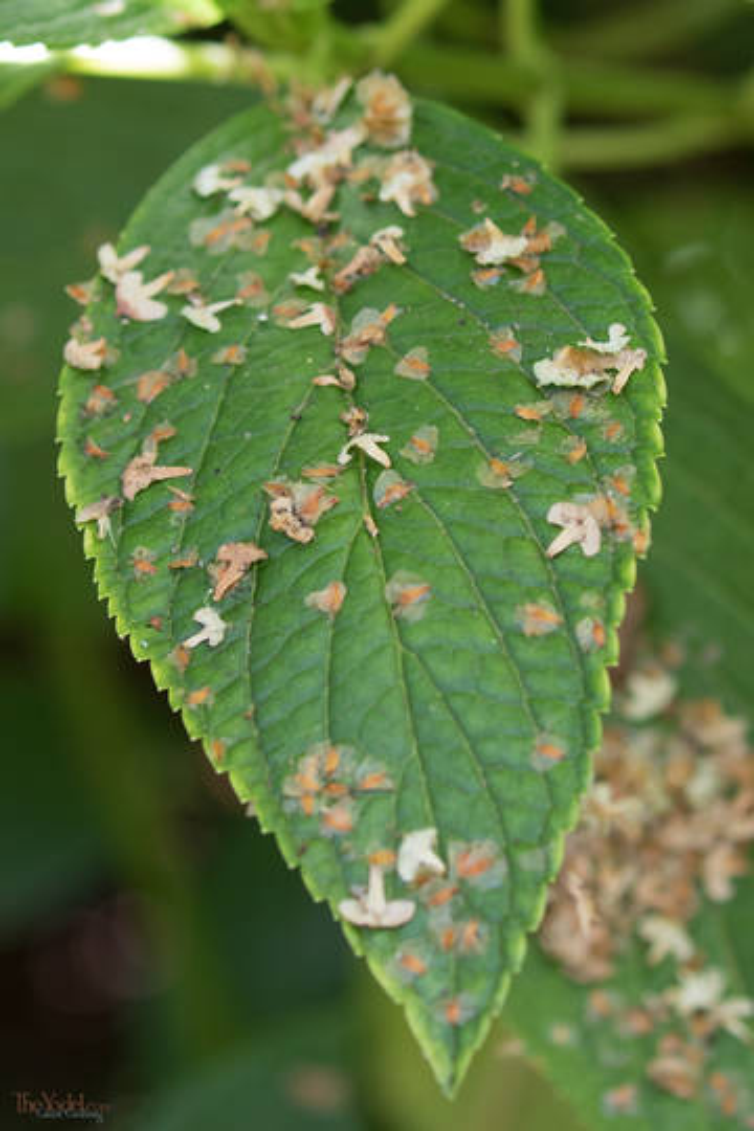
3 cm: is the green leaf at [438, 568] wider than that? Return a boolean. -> True
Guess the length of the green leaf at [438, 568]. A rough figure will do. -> 12 cm
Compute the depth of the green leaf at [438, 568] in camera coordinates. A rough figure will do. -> 26 cm
